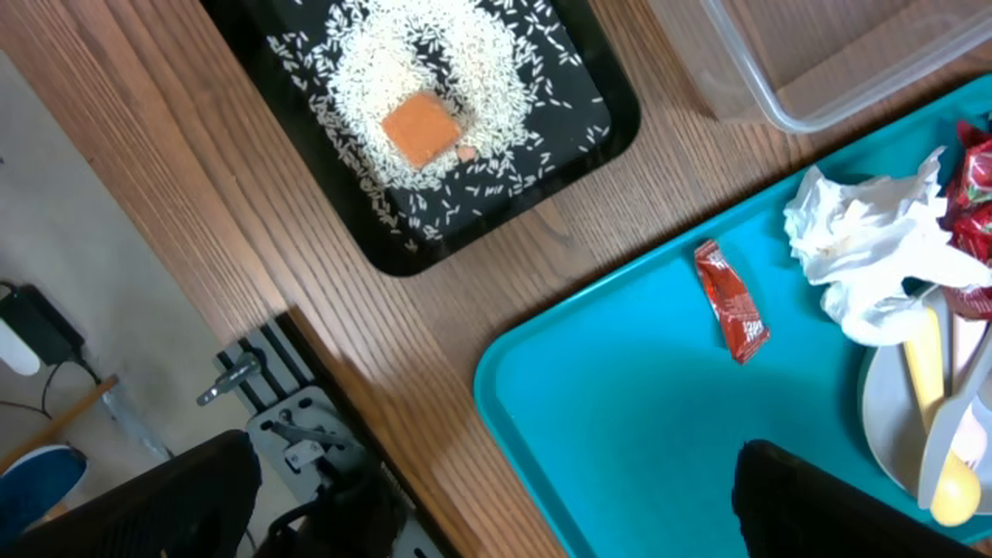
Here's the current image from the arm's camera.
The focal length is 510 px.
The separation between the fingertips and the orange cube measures 24.9 cm.
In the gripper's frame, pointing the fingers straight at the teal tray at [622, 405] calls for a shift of 9.1 cm right and 17.1 cm down.
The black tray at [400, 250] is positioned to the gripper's left.
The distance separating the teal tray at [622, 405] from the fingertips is 29.2 cm.
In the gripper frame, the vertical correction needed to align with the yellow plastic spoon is 20.3 cm down.
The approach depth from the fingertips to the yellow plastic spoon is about 17.2 cm.
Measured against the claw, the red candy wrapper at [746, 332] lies right.
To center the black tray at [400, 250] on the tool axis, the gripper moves 6.7 cm left and 6.3 cm down.
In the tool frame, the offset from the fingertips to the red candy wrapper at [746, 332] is 16.5 cm right, 10.5 cm down and 21.3 cm forward.
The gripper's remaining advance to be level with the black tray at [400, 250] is 25.3 cm.
